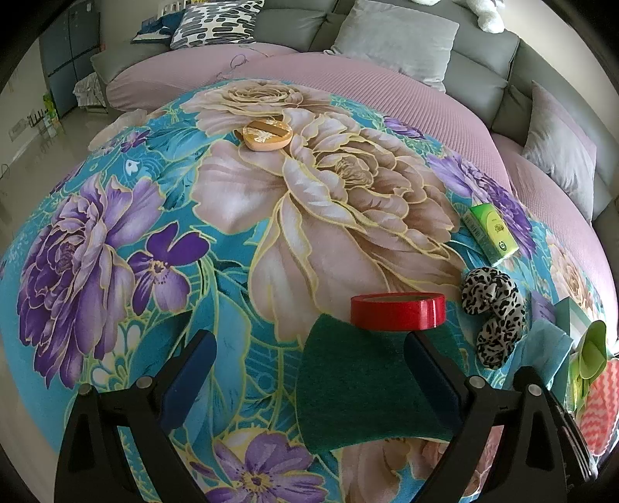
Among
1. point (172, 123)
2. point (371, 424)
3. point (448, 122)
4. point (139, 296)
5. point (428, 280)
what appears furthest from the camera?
point (448, 122)

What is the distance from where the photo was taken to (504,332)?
0.396ft

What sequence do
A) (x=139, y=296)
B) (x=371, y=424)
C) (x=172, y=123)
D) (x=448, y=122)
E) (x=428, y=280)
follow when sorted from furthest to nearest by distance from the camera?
(x=448, y=122), (x=172, y=123), (x=428, y=280), (x=139, y=296), (x=371, y=424)

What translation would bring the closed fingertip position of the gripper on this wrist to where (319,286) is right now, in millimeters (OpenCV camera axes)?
(8, -21, 28)

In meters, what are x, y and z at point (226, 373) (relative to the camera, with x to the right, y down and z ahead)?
(-0.047, 0.062, 0.122)

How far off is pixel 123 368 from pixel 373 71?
0.74 meters

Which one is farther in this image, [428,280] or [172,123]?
[172,123]

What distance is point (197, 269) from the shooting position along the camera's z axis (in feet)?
0.49

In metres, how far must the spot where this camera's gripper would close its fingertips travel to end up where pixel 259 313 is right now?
0.03

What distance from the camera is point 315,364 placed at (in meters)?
0.11

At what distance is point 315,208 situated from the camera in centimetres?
18.4

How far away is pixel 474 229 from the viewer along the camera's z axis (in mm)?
199

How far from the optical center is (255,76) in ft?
1.20

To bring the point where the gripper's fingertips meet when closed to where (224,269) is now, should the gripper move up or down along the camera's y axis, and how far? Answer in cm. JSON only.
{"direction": "up", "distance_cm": 3.3}

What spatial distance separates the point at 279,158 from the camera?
8.18 inches

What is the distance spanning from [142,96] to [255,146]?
2.636ft

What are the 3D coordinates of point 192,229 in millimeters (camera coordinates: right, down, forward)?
(-88, -28, 163)

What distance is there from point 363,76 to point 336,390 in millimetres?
608

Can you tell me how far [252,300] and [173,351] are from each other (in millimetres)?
61

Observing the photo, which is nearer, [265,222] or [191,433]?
[191,433]

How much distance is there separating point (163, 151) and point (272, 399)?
254 millimetres

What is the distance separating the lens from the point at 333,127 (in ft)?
0.82

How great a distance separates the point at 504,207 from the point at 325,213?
27.5 centimetres

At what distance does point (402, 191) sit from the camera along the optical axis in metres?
0.21

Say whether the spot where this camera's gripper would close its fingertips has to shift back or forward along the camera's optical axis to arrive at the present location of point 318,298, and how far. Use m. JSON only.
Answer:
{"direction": "forward", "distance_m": 0.025}

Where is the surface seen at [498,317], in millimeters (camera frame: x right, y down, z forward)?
(135, 37, 127)

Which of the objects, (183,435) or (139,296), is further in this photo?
(139,296)
